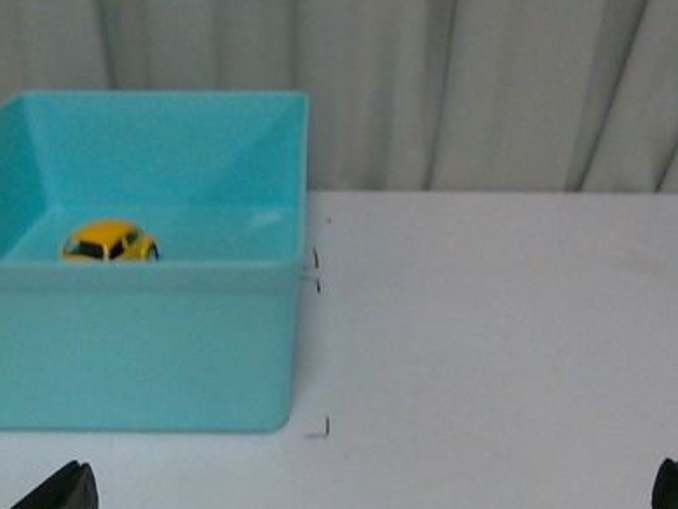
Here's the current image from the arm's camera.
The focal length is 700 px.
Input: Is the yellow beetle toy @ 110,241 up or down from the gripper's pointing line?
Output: Shift down.
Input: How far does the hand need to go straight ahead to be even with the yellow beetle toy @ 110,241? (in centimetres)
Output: 38.2 centimetres from the fingertips.
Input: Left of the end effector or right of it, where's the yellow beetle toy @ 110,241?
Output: From what I can see, left.
